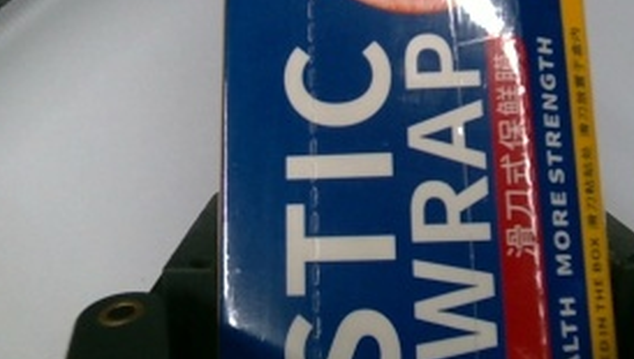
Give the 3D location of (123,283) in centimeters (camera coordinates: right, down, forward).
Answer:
(-8.4, 4.6, 22.4)

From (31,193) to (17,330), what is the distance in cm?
6.0

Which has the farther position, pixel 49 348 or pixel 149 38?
pixel 149 38

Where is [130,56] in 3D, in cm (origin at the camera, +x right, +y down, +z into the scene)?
(-8.9, -5.9, 24.8)

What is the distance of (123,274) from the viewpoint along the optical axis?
22.5 cm

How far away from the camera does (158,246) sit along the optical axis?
226 mm

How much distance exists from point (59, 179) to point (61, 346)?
7.4 cm

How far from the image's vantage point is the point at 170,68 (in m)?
0.245

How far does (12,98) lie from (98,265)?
9.3 cm

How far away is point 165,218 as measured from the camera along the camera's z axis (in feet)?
0.751

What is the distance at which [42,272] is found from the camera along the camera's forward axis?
0.748 feet

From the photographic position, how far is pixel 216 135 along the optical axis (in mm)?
236

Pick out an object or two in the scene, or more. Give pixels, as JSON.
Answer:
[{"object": "box", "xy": [392, 191]}]

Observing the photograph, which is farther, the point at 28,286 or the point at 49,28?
the point at 49,28

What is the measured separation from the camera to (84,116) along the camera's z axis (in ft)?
0.797

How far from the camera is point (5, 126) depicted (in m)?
0.244

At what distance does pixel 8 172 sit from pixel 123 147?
0.054 metres
